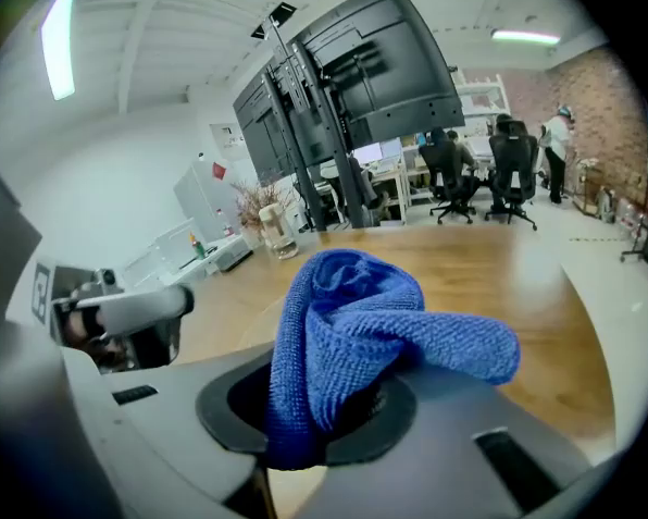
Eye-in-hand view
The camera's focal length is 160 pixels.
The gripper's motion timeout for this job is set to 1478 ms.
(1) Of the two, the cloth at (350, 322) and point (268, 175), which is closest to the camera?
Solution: The cloth at (350, 322)
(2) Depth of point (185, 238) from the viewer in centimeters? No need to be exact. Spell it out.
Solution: Eighty-seven centimetres
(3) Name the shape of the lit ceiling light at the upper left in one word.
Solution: Rectangular
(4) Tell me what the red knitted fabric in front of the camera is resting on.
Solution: The knitted fabric is blue, not red, and it rests on a dark ring-shaped part of the gripper.
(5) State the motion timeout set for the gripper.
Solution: The gripper's motion timeout is 1478 ms.
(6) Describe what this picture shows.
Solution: A wrist or gripper camera looks over a bunched blue cloth toward a wooden table, with large screens on a stand and people at desks in a white-walled office behind it.
